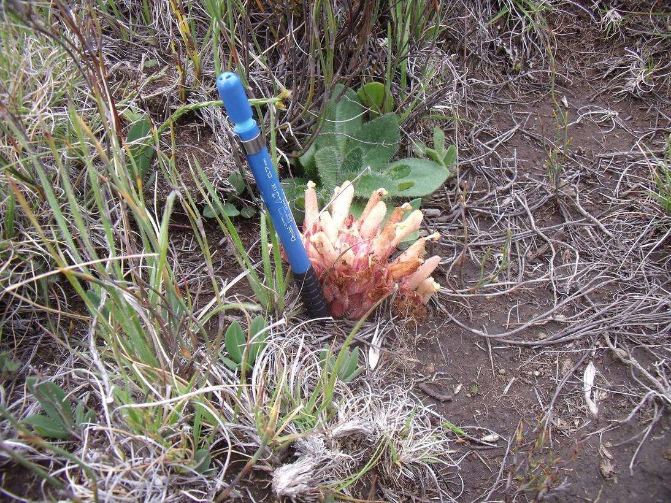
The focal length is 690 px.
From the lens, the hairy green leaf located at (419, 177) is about 42.7 cm away.
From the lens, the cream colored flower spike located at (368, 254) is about 36.3 cm away.
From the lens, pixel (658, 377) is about 36.8 cm away.
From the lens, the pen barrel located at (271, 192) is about 31.5 cm away.
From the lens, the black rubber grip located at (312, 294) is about 35.6 cm away.
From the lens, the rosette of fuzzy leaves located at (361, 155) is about 42.0 cm away.
